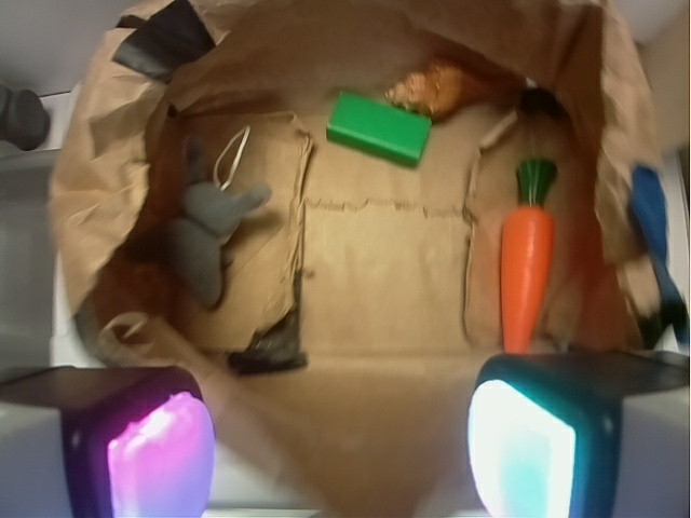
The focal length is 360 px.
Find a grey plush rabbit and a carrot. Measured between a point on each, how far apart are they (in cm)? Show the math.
Grey plush rabbit: pixel (205, 232), depth ≈ 19.9 cm
Carrot: pixel (526, 270), depth ≈ 20.6 cm
Difference in the image plane ≈ 18.7 cm
Depth difference = 20.6 − 19.9 = 0.7 cm
Total distance = √(difference in the image plane² + depth difference²) = √(18.7² + 0.7²) = 18.7 cm
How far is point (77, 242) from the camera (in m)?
0.118
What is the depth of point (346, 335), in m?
0.222
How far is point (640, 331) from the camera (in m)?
0.110
